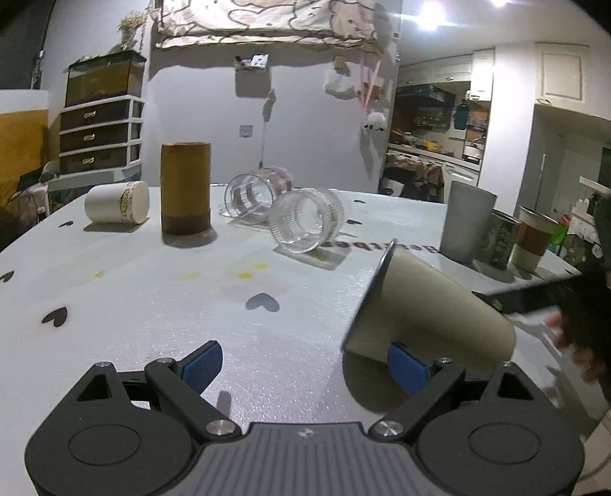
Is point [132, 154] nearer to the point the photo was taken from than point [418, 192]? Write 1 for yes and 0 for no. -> 1
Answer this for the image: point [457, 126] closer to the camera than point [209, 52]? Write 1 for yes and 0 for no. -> 0
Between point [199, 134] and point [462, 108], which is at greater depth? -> point [462, 108]
